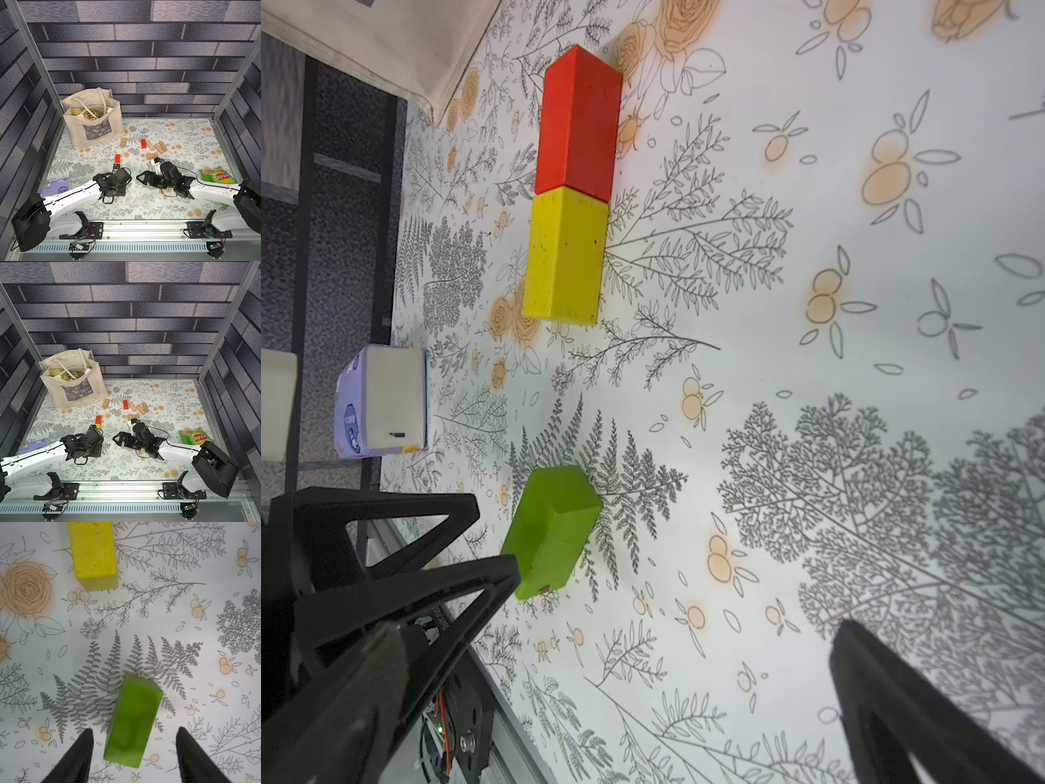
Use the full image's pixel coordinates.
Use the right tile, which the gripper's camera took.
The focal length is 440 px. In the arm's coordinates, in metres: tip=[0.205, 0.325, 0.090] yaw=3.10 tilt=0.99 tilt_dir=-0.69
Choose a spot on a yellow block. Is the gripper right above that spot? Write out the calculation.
Yellow block: at (564, 256)
Going straight down, the gripper lands at: (800, 572)
Gap right in the picture: about -0.103 m
Gap up in the picture: about 0.122 m
Picture right, in the arm's axes = (cos(yaw), sin(yaw)) = (cos(3.10), sin(3.10)) = (-0.999, 0.042)
Picture up, in the arm's axes = (-sin(yaw), cos(yaw)) = (-0.042, -0.999)
Move = gap right * picture right + gap up * picture up = -0.103 * (-0.999, 0.042) + 0.122 * (-0.042, -0.999) = (0.098, -0.126) m
New position = tip + move = (0.205, 0.325) + (0.098, -0.126) = (0.303, 0.199) m
Length of the move = sqrt(0.098^2 + (-0.126)^2) = 0.160 m
Lined up (within 0.02 m)? 0.160 >= 0.02, so no
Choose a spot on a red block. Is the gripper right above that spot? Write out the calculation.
Red block: at (580, 122)
Going straight down, the gripper lands at: (800, 572)
Gap right in the picture: about -0.092 m
Gap up in the picture: about 0.179 m
Picture right, in the arm's axes = (cos(yaw), sin(yaw)) = (cos(3.10), sin(3.10)) = (-0.999, 0.042)
Picture up, in the arm's axes = (-sin(yaw), cos(yaw)) = (-0.042, -0.999)
Move = gap right * picture right + gap up * picture up = -0.092 * (-0.999, 0.042) + 0.179 * (-0.042, -0.999) = (0.084, -0.183) m
New position = tip + move = (0.205, 0.325) + (0.084, -0.183) = (0.289, 0.142) m
Length of the move = sqrt(0.084^2 + (-0.183)^2) = 0.201 m
Lined up (within 0.02 m)? 0.201 >= 0.02, so no
